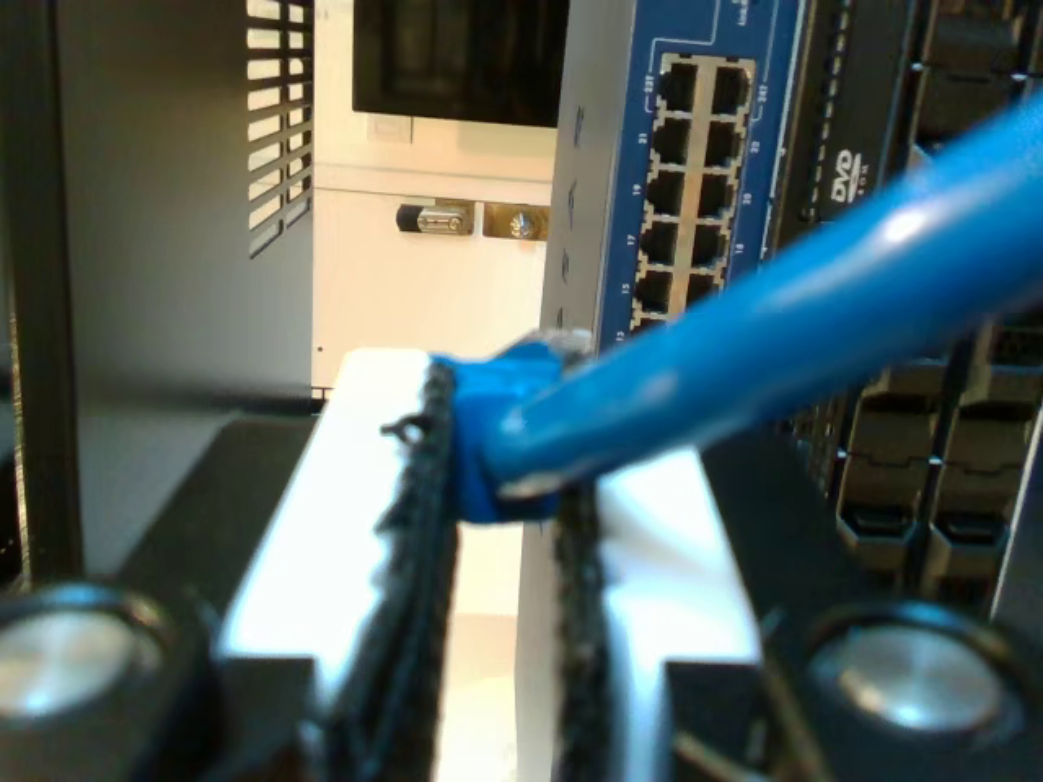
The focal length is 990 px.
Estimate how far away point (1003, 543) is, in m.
0.314
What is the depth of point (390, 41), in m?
3.387
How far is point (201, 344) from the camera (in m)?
0.435
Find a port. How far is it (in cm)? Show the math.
Position in the image: (672, 134)
Edge pixels: (668, 162), (673, 118)
Apparent size = √((673 − 668)² + (162 − 118)²) = 44 px
True size ≈ 1.2 cm
Depth = focal length × true size / apparent size = 990 × 1.2 / 44 = 27.0 cm
